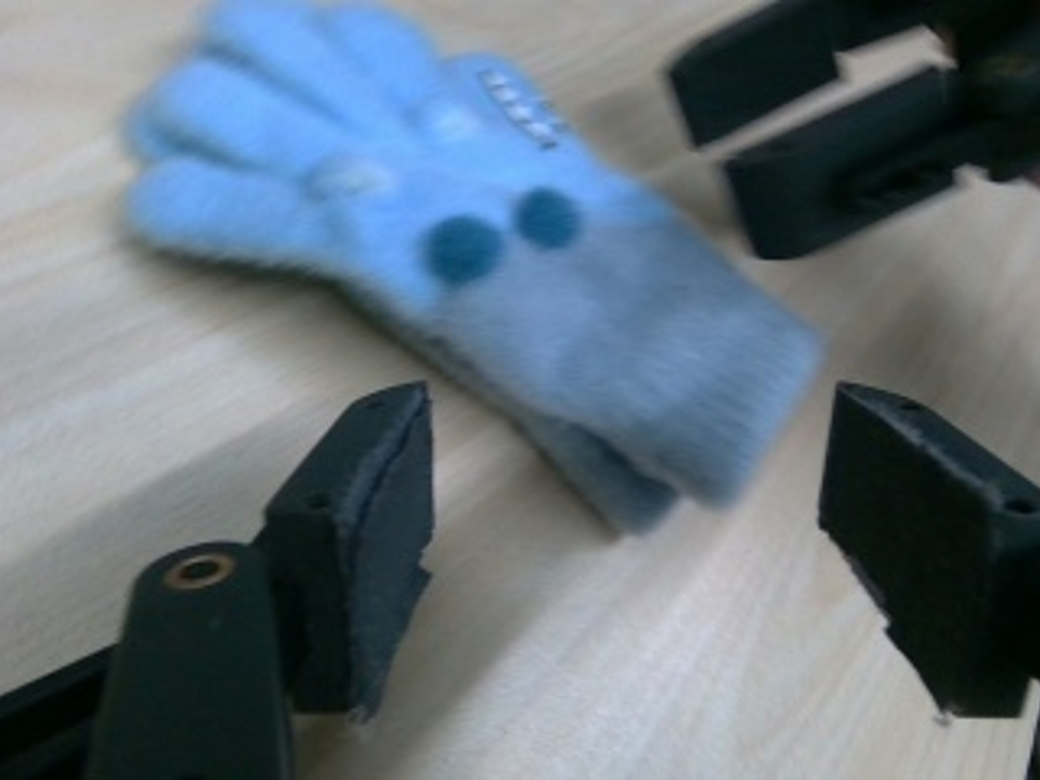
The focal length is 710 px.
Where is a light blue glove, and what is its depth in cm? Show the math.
Position in the image: (531, 307)
Endpoints: (180, 65), (778, 426)
Apparent span = sqrt((778 - 180)**2 + (426 - 65)**2) = 699 px
Physical span ~ 12.9 cm
Distance = focal length * physical span / apparent span = 710 * 12.9 / 699 = 13.1 cm
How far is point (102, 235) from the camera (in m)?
0.12
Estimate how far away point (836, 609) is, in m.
0.16
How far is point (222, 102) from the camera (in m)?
0.13
